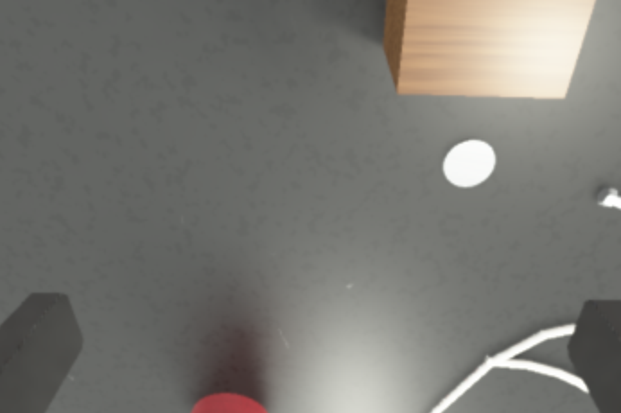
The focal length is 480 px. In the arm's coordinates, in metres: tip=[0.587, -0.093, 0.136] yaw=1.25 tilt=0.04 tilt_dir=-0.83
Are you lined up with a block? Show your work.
Block: pixel (490, 4)
Going straight down, the gripper lands at: (332, 102)
Gap right in the image ≈ 0.045 m
Gap up in the image ≈ 0.048 m
Image right, in the arm's axes = (cos(yaw), sin(yaw)) = (cos(1.25), sin(1.25)) = (0.315, 0.949)
Image up, in the arm's axes = (-sin(yaw), cos(yaw)) = (-0.949, 0.315)
Move = gap right × image right + gap up × image up = 0.045 × (0.315, 0.949) + 0.048 × (-0.949, 0.315) = (-0.031, 0.058) m
Target = tip + move = (0.587, -0.093) + (-0.031, 0.058) = (0.556, -0.035) m
Distance to move = √((-0.031)² + 0.058²) = 0.066 m
Lined up (within 0.02 m)? 0.066 ≥ 0.02, so no
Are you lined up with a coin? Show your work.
Coin: pixel (469, 162)
Going straight down, the gripper lands at: (332, 102)
Gap right in the image ≈ 0.066 m
Gap up in the image ≈ -0.028 m
Image right, in the arm's axes = (cos(yaw), sin(yaw)) = (cos(1.25), sin(1.25)) = (0.315, 0.949)
Image up, in the arm's axes = (-sin(yaw), cos(yaw)) = (-0.949, 0.315)
Move = gap right × image right + gap up × image up = 0.066 × (0.315, 0.949) + (-0.028) × (-0.949, 0.315) = (0.047, 0.054) m
Target = tip + move = (0.587, -0.093) + (0.047, 0.054) = (0.634, -0.039) m
Distance to move = √(0.047² + 0.054²) = 0.072 m
Lined up (within 0.02 m)? 0.072 ≥ 0.02, so no
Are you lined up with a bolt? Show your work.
Bolt: pixel (614, 200)
Going straight down, the gripper lands at: (332, 102)
Gap right in the image ≈ 0.138 m
Gap up in the image ≈ -0.044 m
Image right, in the arm's axes = (cos(yaw), sin(yaw)) = (cos(1.25), sin(1.25)) = (0.315, 0.949)
Image up, in the arm's axes = (-sin(yaw), cos(yaw)) = (-0.949, 0.315)
Move = gap right × image right + gap up × image up = 0.138 × (0.315, 0.949) + (-0.044) × (-0.949, 0.315) = (0.085, 0.117) m
Target = tip + move = (0.587, -0.093) + (0.085, 0.117) = (0.672, 0.024) m
Distance to move = √(0.085² + 0.117²) = 0.145 m
Lined up (within 0.02 m)? 0.145 ≥ 0.02, so no
